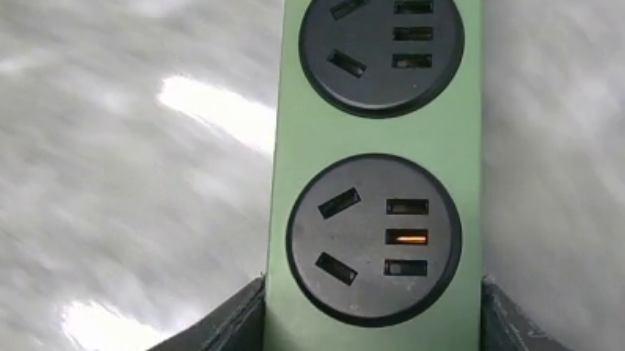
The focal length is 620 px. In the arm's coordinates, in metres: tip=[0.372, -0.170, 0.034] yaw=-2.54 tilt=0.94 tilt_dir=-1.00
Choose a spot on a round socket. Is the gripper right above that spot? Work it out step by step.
Round socket: at (382, 33)
Spot straight below the gripper: (378, 294)
Gap right in the image ≈ 0.001 m
Gap up in the image ≈ 0.058 m
Image right, in the arm's axes = (cos(yaw), sin(yaw)) = (cos(-2.54), sin(-2.54)) = (-0.824, -0.566)
Image up, in the arm's axes = (-sin(yaw), cos(yaw)) = (0.566, -0.824)
Move = gap right × image right + gap up × image up = 0.001 × (-0.824, -0.566) + 0.058 × (0.566, -0.824) = (0.032, -0.048) m
Goal = tip + move = (0.372, -0.170) + (0.032, -0.048) = (0.404, -0.218) m
Length of the move = √(0.032² + (-0.048)²) = 0.058 m
Lined up (within 0.02 m)? 0.058 ≥ 0.02, so no
